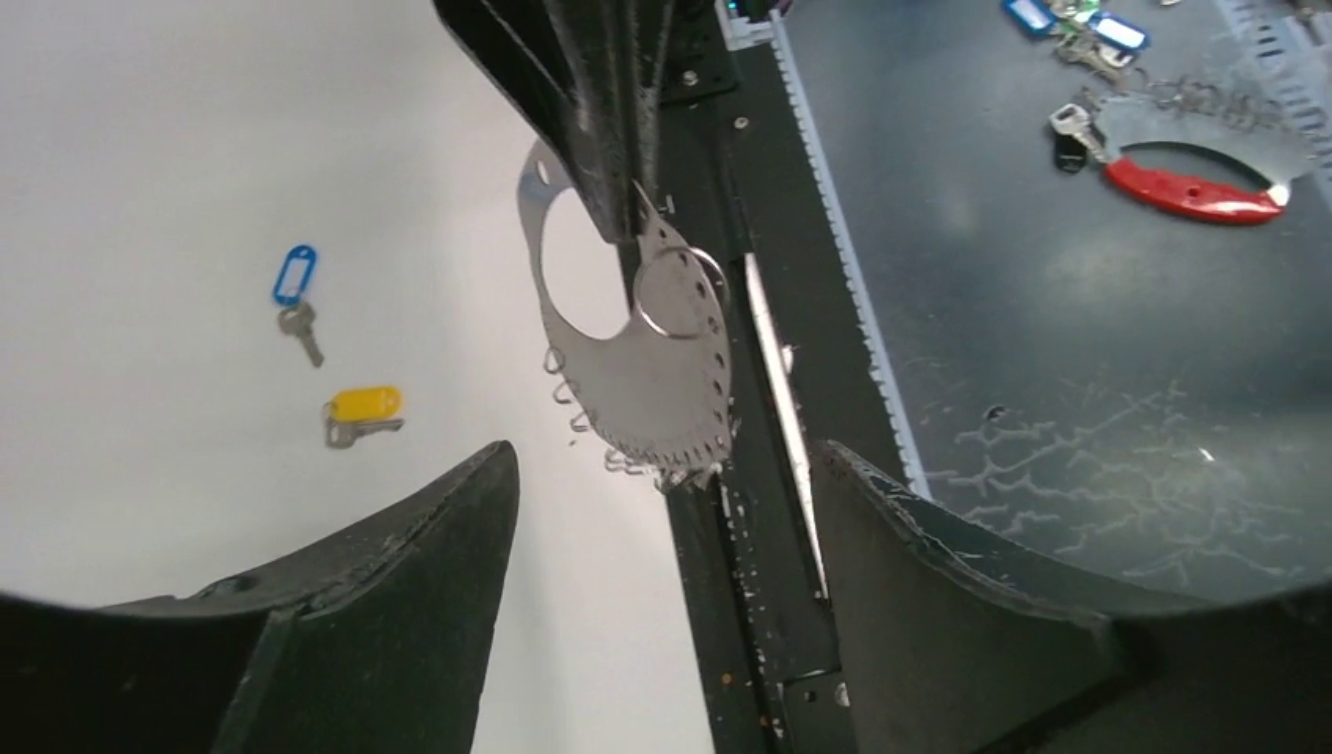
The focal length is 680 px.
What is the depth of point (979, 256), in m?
0.468
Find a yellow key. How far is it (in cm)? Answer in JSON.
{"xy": [368, 404], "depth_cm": 45.6}
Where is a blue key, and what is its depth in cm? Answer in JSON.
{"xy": [297, 267], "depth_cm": 49.1}
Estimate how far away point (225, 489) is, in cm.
44.8
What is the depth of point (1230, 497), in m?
0.414
